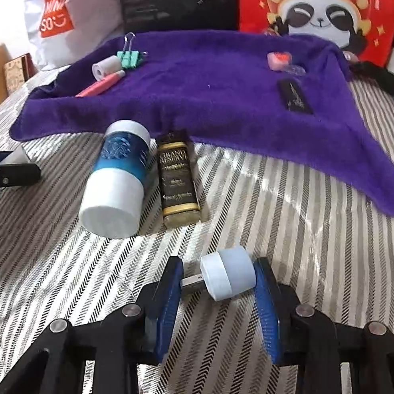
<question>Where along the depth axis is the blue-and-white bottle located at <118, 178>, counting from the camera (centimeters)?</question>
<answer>13 centimeters</answer>
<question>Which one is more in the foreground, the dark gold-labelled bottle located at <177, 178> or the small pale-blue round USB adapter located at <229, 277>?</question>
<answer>the small pale-blue round USB adapter</answer>
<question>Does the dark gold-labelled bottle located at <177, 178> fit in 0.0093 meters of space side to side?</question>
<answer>no</answer>
